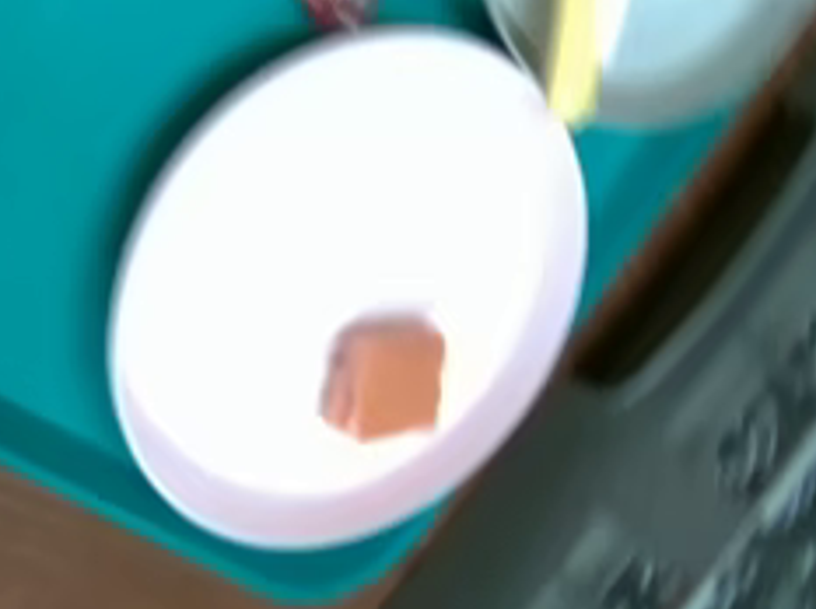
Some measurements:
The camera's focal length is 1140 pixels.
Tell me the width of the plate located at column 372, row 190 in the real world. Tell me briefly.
Looks like 7.3 in.
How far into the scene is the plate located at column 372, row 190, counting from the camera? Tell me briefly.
Somewhere near 15.6 in.
